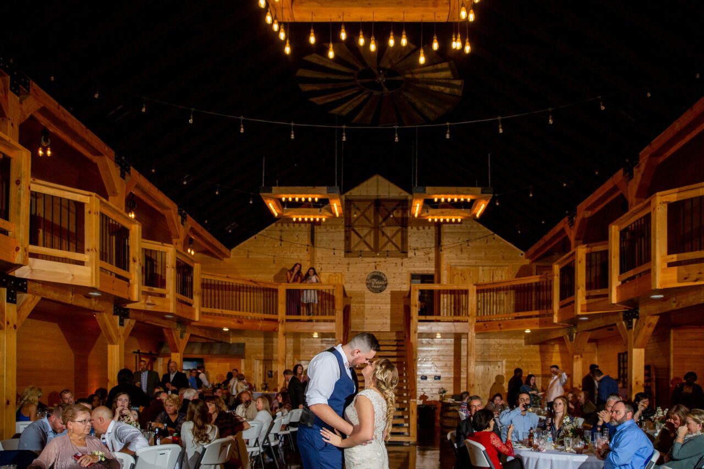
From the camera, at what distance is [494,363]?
20.3 metres

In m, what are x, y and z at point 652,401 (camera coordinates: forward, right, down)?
(14.03, 5.79, 3.23)

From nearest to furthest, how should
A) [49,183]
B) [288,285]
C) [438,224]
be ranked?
[49,183] → [288,285] → [438,224]

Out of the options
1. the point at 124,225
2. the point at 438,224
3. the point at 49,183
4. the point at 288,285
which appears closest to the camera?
the point at 49,183

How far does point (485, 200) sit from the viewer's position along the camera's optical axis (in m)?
14.9

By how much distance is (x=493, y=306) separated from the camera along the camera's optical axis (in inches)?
723

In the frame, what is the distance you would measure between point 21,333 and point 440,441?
8211 mm

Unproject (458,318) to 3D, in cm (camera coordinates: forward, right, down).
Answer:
(1717, 251, 199)

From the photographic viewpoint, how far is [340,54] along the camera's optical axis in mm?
10656

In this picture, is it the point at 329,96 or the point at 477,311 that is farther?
the point at 477,311

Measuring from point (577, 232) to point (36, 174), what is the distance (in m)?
11.1

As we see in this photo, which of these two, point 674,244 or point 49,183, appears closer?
point 49,183

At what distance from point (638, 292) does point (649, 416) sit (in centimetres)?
170

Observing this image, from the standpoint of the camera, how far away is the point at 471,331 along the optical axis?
55.7 feet

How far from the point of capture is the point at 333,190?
14.5m

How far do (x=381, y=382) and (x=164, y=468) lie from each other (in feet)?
8.80

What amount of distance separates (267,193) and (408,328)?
6145 millimetres

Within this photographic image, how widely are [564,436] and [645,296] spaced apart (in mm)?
3523

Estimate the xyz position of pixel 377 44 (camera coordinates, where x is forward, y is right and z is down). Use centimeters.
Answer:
(1133, 39, -297)

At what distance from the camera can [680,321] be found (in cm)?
1306

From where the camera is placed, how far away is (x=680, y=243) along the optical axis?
12500mm

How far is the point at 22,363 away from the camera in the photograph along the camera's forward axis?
11875 mm

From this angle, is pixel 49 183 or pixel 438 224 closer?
pixel 49 183
